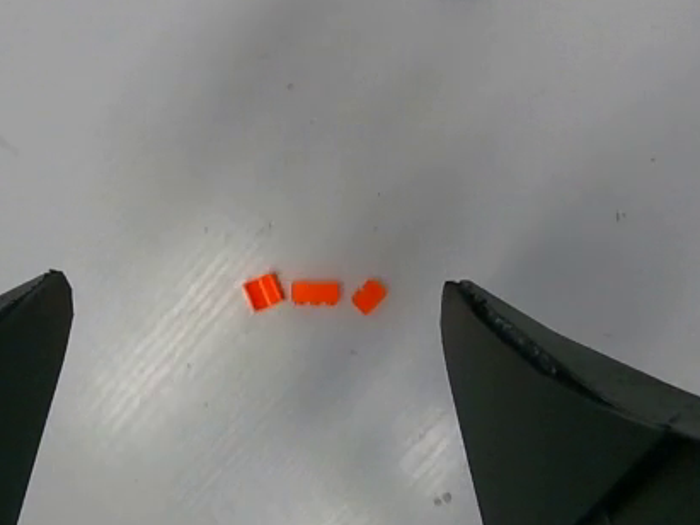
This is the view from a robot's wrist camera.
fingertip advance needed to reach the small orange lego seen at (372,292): 4.0 in.
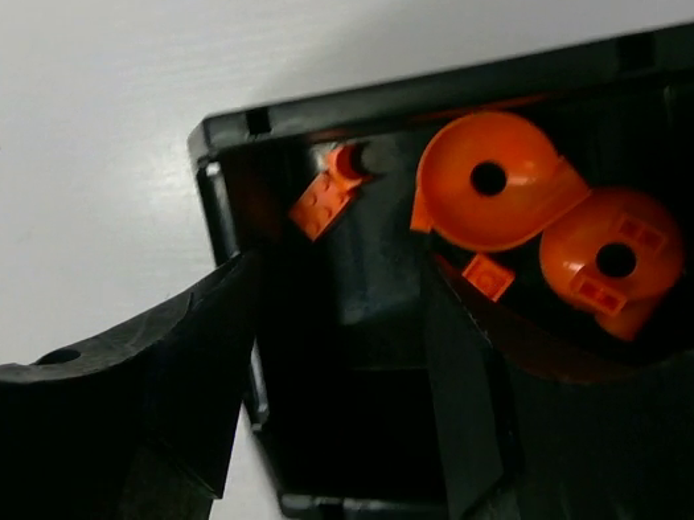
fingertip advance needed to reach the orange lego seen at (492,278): 0.7 in.
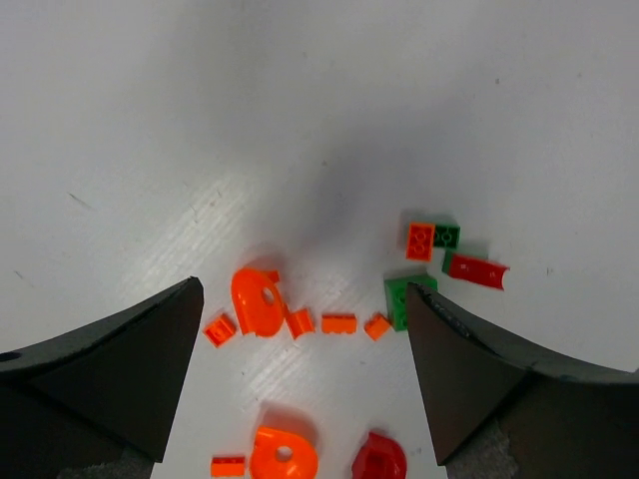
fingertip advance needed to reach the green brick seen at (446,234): 3.4 in.
